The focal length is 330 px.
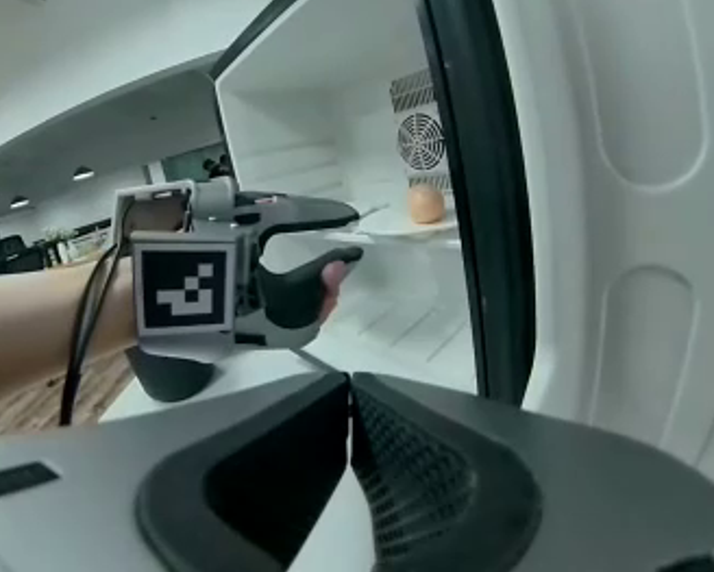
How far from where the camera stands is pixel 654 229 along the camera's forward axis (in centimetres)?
9.8

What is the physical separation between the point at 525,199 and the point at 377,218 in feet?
0.912

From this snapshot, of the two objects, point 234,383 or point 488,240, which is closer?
point 488,240

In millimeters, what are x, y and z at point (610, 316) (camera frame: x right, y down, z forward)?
(109, 17, 125)

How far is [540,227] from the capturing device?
0.120 meters

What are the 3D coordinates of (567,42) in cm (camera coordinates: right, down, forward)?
(7.7, -8.4, 8.5)

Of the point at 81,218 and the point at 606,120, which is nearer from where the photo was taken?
the point at 606,120

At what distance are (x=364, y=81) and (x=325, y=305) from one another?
0.404 m

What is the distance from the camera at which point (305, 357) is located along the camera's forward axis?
51.5 cm

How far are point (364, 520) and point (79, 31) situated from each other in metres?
3.807

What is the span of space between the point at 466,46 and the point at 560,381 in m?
0.152

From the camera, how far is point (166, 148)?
381.2 centimetres

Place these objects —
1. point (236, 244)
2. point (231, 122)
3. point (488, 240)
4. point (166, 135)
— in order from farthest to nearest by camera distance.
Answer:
1. point (166, 135)
2. point (231, 122)
3. point (236, 244)
4. point (488, 240)

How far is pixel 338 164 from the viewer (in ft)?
1.813

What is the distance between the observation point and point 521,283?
0.145m

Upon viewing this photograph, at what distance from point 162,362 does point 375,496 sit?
1.680 ft

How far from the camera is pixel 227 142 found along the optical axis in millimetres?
425

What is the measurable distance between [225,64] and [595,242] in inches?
17.67

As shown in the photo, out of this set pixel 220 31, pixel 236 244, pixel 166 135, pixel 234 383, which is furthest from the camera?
pixel 166 135

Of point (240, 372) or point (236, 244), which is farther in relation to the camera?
point (240, 372)

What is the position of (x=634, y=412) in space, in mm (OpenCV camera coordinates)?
(132, 67, 132)

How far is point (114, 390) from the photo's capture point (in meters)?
1.937

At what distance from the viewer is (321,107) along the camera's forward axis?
50.4cm
